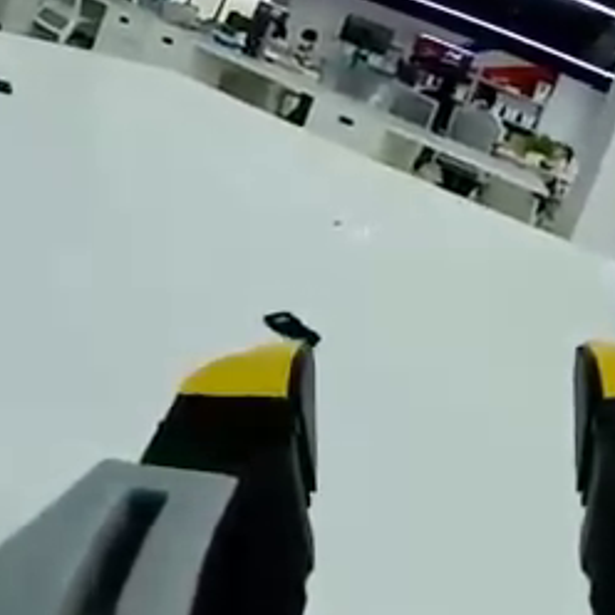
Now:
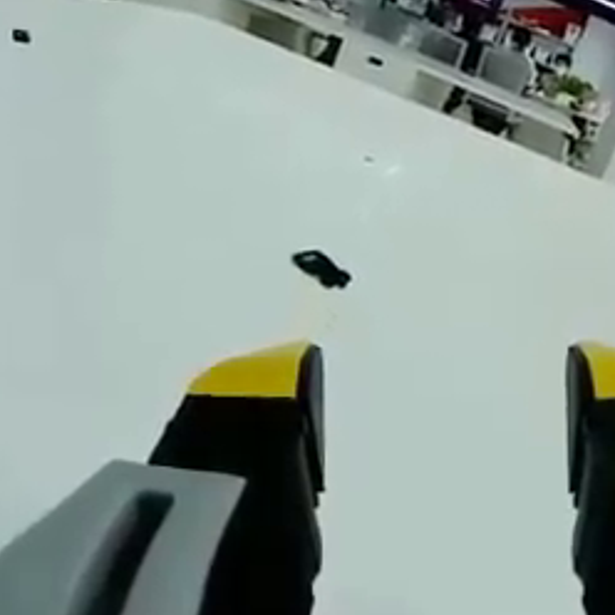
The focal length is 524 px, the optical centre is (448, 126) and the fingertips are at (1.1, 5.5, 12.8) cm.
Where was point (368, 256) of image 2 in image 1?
[341, 314]
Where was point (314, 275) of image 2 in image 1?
[284, 334]
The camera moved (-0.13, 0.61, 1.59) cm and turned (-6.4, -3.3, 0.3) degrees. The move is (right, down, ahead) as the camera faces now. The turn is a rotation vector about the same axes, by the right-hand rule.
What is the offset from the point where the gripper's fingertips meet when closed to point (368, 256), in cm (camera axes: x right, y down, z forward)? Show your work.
Same point in image 1: (341, 314)
Lens distortion: too large to triangulate
Estimated depth: about 31.0 cm
Right of the camera: about -4.9 cm
Down from the camera: about 7.9 cm
Offset = (right, down, depth) - fingertips = (-4.9, 7.9, 31.0) - (1.1, 5.5, 12.8) = (-6.0, 2.4, 18.2) cm
Would the fingertips close on that exact spot? no
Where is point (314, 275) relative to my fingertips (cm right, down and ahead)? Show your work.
Same point in image 1: (284, 334)
Lens distortion: too large to triangulate
Estimated depth: about 26.1 cm
Right of the camera: about -7.0 cm
Down from the camera: about 7.8 cm
Offset = (right, down, depth) - fingertips = (-7.0, 7.8, 26.1) - (1.1, 5.5, 12.8) = (-8.1, 2.3, 13.3) cm
Would the fingertips close on that exact spot? no
